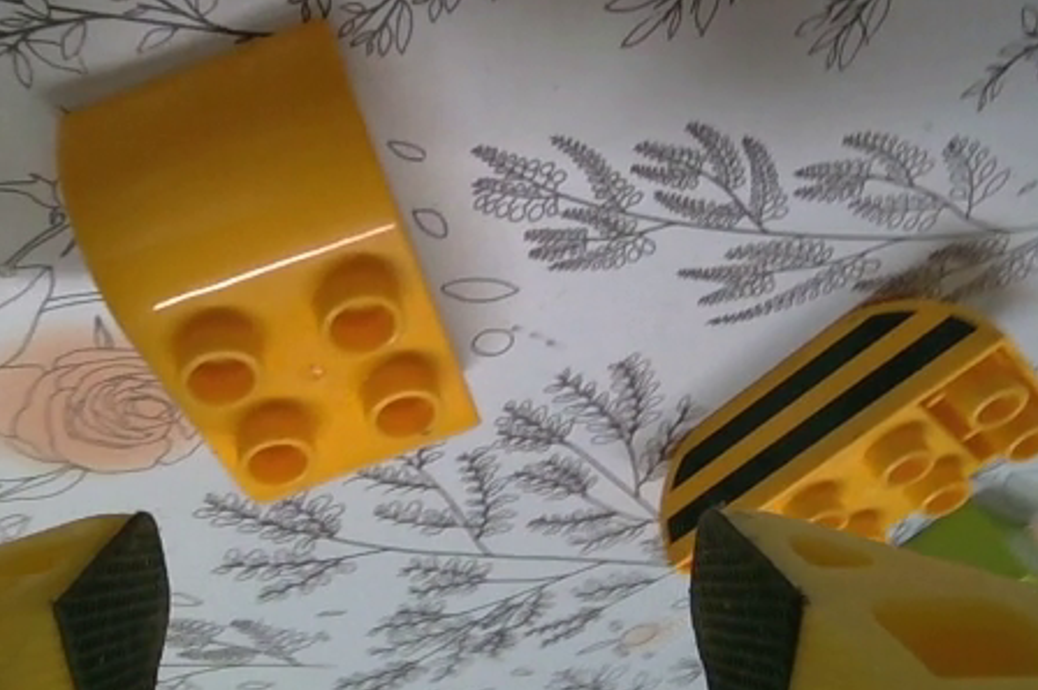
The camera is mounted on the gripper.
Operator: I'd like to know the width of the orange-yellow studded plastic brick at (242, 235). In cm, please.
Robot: About 3.1 cm, judging by the image.
